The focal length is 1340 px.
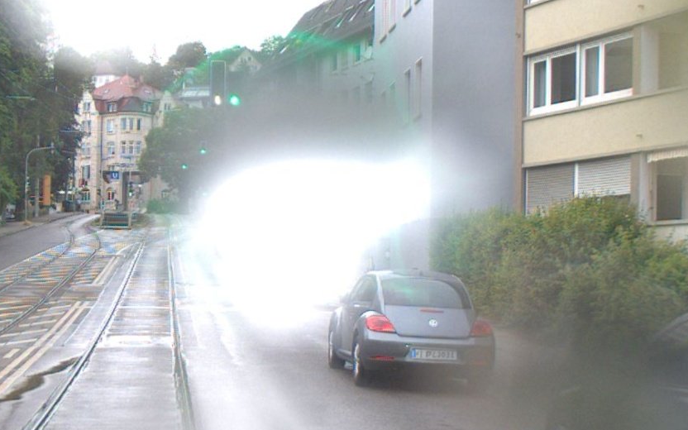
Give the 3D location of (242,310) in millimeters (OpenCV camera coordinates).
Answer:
(-2370, 2139, 31237)

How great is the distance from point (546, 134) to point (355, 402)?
2021 cm

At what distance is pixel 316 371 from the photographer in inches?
751

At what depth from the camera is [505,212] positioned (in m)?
32.0

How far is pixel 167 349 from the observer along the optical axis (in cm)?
2154

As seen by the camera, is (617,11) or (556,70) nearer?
(617,11)

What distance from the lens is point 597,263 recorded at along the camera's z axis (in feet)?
70.9

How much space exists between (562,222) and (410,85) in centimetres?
1726

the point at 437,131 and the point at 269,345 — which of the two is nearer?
the point at 269,345

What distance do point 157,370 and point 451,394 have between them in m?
4.18

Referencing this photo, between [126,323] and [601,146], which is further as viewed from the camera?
[601,146]

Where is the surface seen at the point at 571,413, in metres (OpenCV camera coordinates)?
(1.54, 1.30, 9.31)

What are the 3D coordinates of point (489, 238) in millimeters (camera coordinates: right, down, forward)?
(3164, 511, 29937)

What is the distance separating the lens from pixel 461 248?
31.9 meters

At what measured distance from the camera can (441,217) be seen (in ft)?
111

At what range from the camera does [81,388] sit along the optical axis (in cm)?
1576

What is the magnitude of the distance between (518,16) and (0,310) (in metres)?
15.2

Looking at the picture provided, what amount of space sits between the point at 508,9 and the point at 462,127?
3366mm

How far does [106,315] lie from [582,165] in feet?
39.7

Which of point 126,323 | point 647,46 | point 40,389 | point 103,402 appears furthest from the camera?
point 647,46

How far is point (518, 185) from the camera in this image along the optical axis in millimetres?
35353

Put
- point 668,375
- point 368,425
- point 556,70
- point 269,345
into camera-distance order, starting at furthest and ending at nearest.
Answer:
point 556,70, point 269,345, point 368,425, point 668,375

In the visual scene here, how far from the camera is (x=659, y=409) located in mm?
7743
